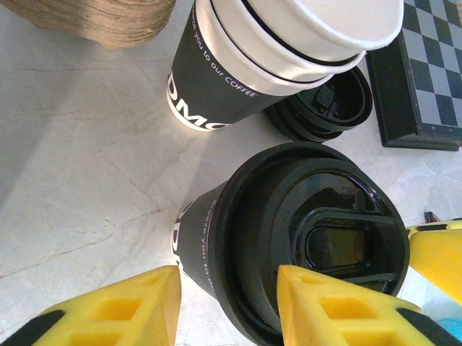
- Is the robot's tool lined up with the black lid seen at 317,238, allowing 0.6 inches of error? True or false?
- false
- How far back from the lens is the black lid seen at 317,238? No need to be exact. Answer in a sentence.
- The camera's distance to the black lid seen at 317,238 comes out to 4 inches.
